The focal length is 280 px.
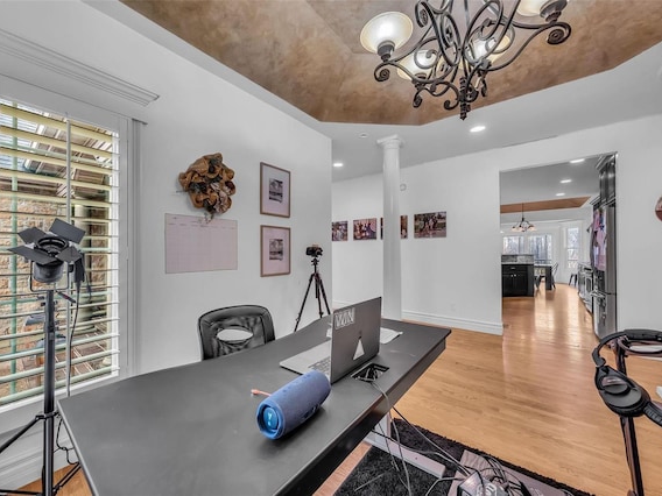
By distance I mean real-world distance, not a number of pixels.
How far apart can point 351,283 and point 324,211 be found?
2400mm

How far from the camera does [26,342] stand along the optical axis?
137 centimetres

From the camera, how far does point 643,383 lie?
8.93 feet

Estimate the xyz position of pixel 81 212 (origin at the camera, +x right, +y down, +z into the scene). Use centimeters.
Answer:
(-147, -21, 156)

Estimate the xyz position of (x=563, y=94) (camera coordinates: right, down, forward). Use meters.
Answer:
(2.10, -1.39, 2.68)

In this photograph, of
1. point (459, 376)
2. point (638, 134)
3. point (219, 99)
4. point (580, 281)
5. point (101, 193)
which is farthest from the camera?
point (580, 281)

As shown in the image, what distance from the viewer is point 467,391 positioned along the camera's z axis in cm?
249

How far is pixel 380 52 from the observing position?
1.48 meters

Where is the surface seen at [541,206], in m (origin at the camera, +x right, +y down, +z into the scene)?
(6.18, -1.23, 8.68)

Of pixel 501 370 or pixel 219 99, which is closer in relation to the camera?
pixel 219 99

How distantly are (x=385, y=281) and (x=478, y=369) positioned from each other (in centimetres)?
136

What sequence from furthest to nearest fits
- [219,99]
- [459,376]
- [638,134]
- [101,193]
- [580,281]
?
[580,281], [638,134], [459,376], [219,99], [101,193]

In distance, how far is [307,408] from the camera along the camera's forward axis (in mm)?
752

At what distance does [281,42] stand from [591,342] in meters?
4.89

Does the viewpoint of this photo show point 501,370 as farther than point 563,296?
No

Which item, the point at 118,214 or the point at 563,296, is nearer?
the point at 118,214

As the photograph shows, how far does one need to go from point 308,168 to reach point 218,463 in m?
2.99

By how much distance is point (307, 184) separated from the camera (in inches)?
128

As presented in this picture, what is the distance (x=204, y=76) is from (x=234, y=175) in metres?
0.79

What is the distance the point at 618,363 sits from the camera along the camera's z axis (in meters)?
1.05

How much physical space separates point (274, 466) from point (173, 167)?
6.66 feet

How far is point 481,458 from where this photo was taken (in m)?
1.67

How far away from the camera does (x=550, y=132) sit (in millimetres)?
3524
